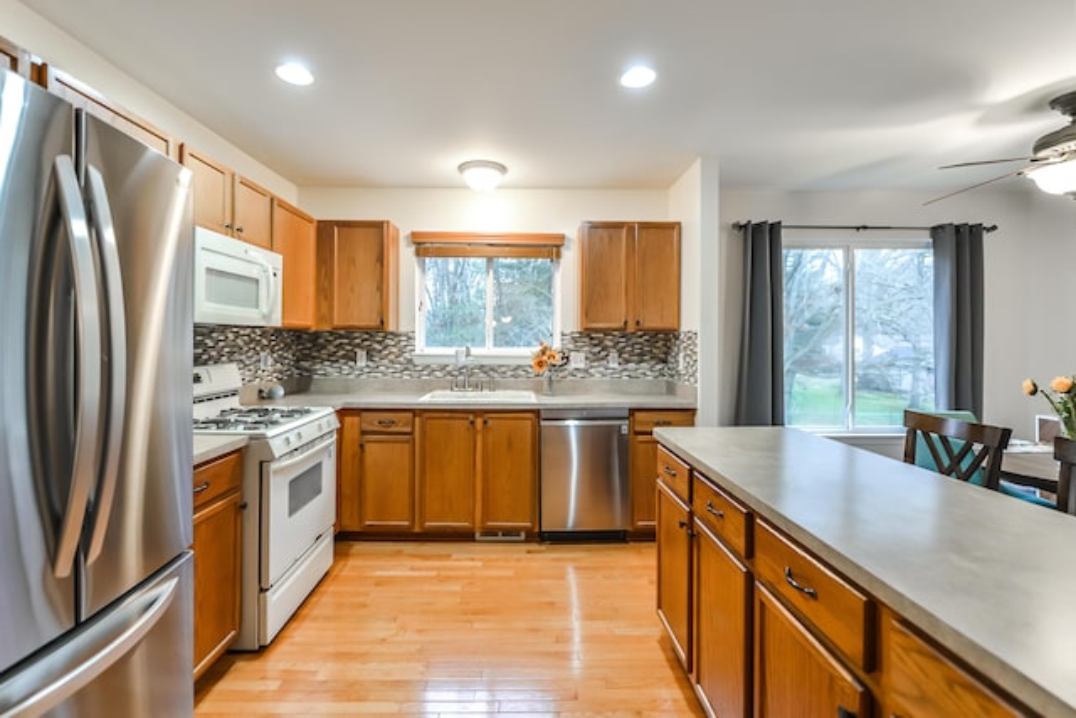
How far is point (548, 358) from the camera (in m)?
3.559
